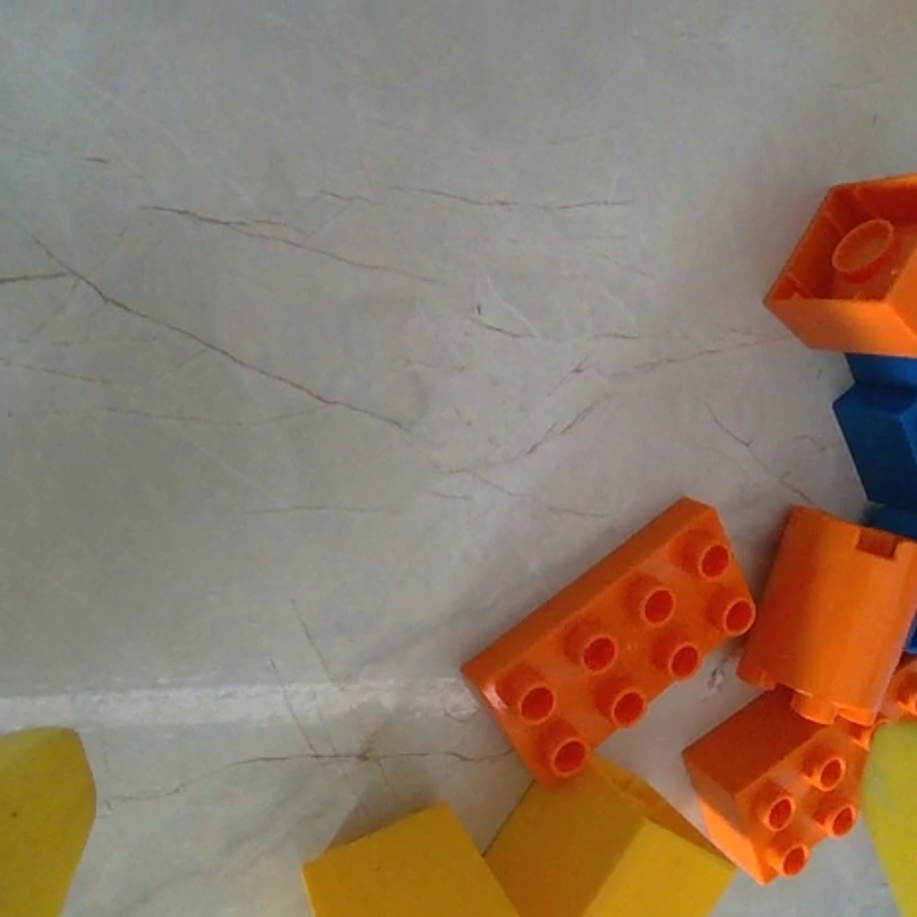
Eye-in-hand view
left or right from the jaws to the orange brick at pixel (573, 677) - Right.
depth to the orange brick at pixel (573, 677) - 16.0 cm.
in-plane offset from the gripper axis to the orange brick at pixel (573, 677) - Right: 2.1 cm, down: 3.6 cm.
